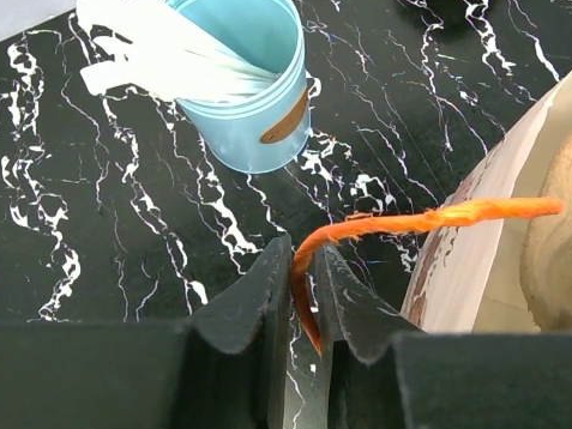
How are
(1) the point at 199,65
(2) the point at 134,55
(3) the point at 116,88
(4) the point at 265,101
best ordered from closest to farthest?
(2) the point at 134,55, (1) the point at 199,65, (4) the point at 265,101, (3) the point at 116,88

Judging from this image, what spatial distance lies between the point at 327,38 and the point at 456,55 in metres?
0.132

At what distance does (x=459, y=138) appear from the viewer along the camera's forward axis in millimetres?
442

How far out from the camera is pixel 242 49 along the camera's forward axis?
41.5cm

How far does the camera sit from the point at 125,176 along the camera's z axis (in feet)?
1.523

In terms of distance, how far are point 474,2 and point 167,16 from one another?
0.348 meters

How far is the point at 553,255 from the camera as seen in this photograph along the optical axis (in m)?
0.184

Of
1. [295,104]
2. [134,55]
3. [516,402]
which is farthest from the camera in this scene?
[295,104]

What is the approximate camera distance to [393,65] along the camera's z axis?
462 mm

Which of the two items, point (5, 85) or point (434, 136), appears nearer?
point (434, 136)

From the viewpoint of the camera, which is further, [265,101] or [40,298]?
[40,298]

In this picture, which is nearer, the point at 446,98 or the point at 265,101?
the point at 265,101

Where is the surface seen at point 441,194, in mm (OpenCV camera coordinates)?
(147, -19, 433)

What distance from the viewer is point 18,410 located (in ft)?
0.104

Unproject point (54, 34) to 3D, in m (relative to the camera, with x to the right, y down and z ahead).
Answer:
(-0.248, -0.194, 0.502)

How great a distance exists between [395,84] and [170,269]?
28.2 cm

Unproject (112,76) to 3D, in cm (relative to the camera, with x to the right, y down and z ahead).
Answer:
(-9.1, -7.3, 24.7)

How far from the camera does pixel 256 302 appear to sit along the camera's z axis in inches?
3.69

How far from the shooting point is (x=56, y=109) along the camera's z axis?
485 millimetres

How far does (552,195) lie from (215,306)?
14.9cm

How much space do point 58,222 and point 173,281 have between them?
12.9cm

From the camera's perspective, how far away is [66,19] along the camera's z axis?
504 mm

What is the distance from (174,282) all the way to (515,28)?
42.4cm
